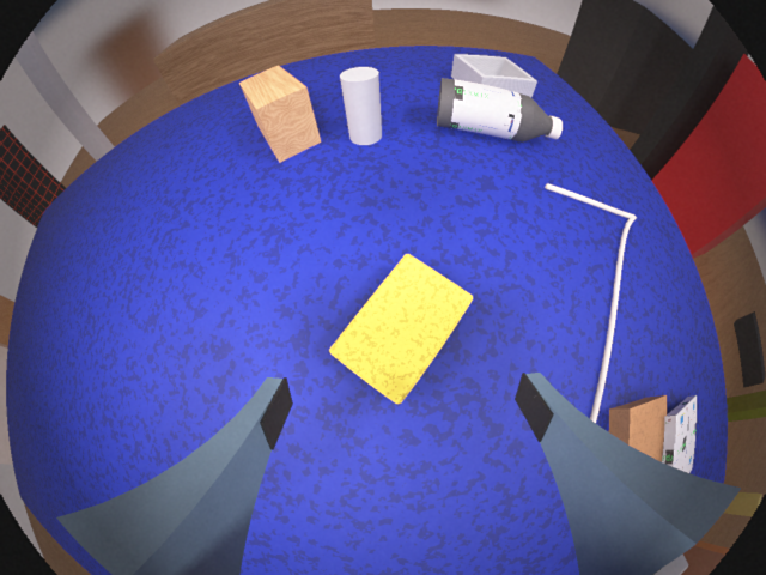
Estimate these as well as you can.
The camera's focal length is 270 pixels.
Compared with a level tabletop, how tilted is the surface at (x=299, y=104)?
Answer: approximately 90 deg
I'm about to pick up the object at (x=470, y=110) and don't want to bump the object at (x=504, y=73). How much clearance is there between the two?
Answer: approximately 0.047 m
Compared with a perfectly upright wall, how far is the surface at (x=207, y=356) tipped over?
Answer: approximately 90 deg
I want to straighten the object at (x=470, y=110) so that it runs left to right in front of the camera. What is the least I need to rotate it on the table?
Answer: approximately 9 deg
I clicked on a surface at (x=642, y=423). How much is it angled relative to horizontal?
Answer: approximately 0 deg
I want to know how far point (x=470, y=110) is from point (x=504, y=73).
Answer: approximately 0.237 m
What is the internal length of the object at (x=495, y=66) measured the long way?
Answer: approximately 0.092 m
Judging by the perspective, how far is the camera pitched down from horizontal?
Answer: approximately 69 deg
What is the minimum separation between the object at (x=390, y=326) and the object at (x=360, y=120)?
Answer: approximately 0.169 m
